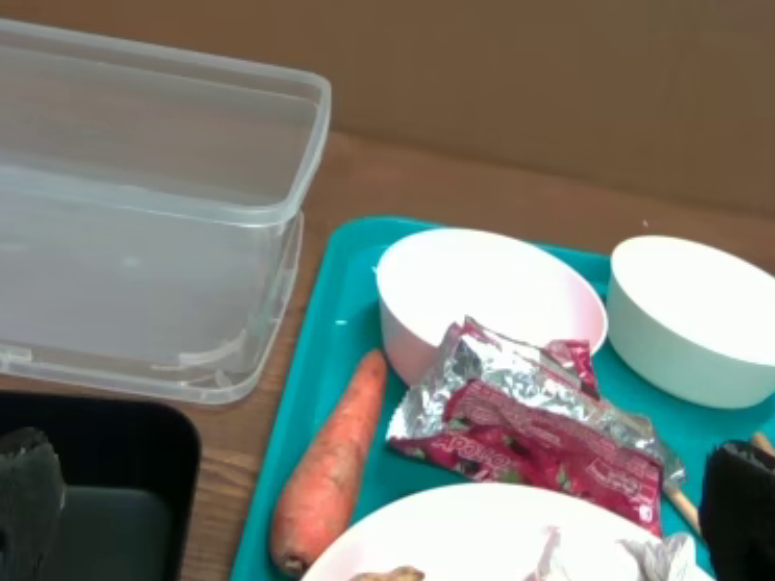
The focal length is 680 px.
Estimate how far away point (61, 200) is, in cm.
26.2
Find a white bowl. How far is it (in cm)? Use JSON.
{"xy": [726, 323], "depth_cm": 41.7}
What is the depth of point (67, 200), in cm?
26.2
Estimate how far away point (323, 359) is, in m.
0.35
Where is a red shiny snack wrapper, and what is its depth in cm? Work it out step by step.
Position in the image: (503, 415)
Edge pixels: (424, 380), (672, 454)
Size in the image = sqrt((672 - 424)^2 + (454 - 380)^2) = 259 px
True size ≈ 11.0 cm
Distance = focal length * true size / size in the image = 680 * 11.0 / 259 = 28.9 cm
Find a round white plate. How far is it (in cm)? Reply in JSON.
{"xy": [461, 529], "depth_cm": 26.0}
